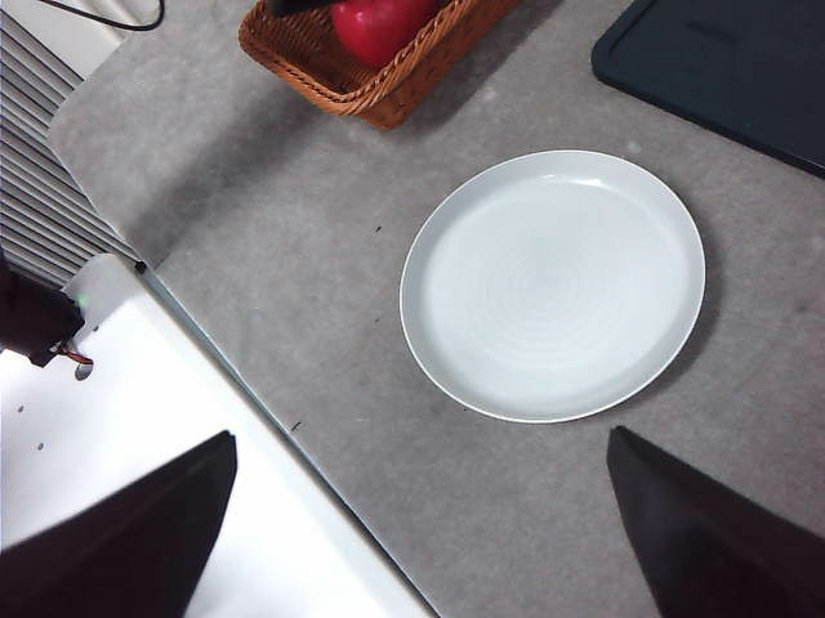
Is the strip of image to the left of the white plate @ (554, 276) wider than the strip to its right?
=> yes
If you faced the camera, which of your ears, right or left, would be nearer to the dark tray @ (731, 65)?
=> left
